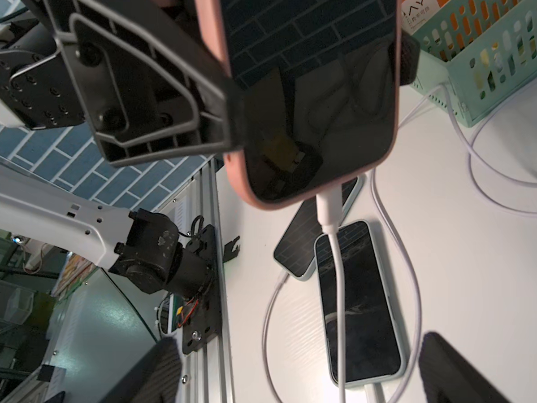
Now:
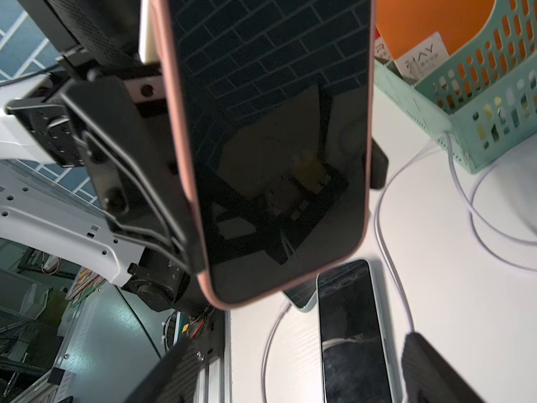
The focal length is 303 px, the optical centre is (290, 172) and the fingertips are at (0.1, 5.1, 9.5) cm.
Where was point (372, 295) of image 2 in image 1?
[373, 254]
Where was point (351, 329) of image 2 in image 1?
[353, 295]
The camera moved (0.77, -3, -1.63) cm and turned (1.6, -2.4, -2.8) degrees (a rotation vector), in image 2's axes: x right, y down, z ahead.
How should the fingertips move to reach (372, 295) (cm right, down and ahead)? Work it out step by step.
In image 1: (373, 254)
Lens distortion: small, but non-square pixels can throw off triangulation
Depth ≈ 33.5 cm
Right of the camera ≈ 9.0 cm
Down from the camera ≈ 12.6 cm
Offset = (right, down, depth) − fingertips = (9.0, 12.6, 33.5) − (0.1, 5.1, 9.5) = (8.9, 7.5, 24.0) cm
Between the fingers? no
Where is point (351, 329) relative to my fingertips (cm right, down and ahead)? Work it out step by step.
In image 1: (353, 295)
Lens distortion: small, but non-square pixels can throw off triangulation
Depth ≈ 32.6 cm
Right of the camera ≈ 6.5 cm
Down from the camera ≈ 15.7 cm
Offset = (right, down, depth) − fingertips = (6.5, 15.7, 32.6) − (0.1, 5.1, 9.5) = (6.4, 10.6, 23.1) cm
Between the fingers? no
